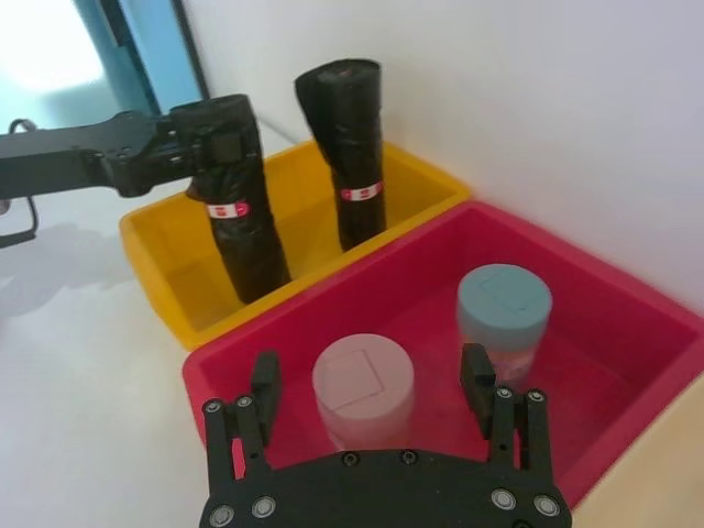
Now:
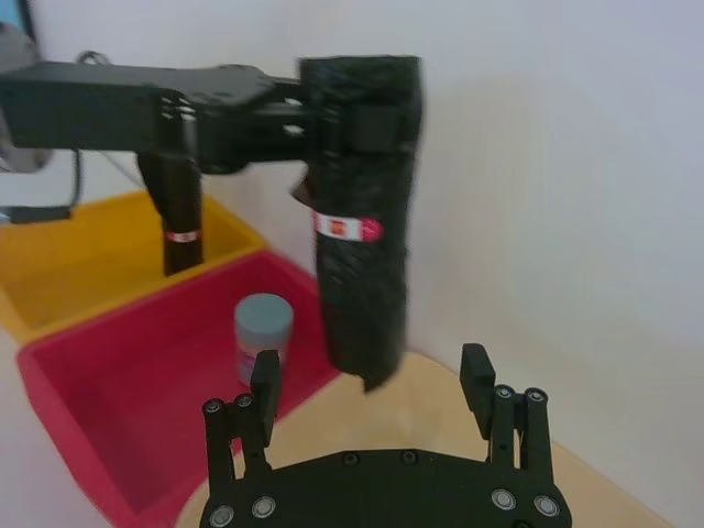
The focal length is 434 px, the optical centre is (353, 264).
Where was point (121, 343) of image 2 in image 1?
[301, 342]
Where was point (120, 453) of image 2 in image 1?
hidden
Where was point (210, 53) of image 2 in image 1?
out of view
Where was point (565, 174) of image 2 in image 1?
out of view
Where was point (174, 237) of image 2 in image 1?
[350, 194]
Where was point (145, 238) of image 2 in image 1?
[313, 203]
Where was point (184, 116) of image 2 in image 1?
moved
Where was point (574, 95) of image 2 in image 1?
out of view
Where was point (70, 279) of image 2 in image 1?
hidden
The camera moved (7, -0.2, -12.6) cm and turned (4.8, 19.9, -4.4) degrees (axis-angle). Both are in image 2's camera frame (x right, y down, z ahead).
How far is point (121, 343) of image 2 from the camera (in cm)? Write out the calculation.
Same point in image 1: (301, 342)
Lens distortion: small
Corrected for the turn = (301, 342) rotated by (-4.8, -19.9, 4.4) degrees = (123, 381)
Parallax in y = 381 - 343 = 38 px
Pixels from centre = 381 - 264 = 117 px
Depth = (focal length · move down - pixels from centre · move ahead) / parallax = (434 · (-0.2) - 117 · (-12.6)) / 38 = (-86.8 - (-1474.2)) / 38 = 1387.4 / 38 = 36.5 cm
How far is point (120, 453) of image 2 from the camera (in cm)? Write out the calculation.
Same point in image 1: hidden, so can't triangulate
Depth by eye ≈ 33.5 cm
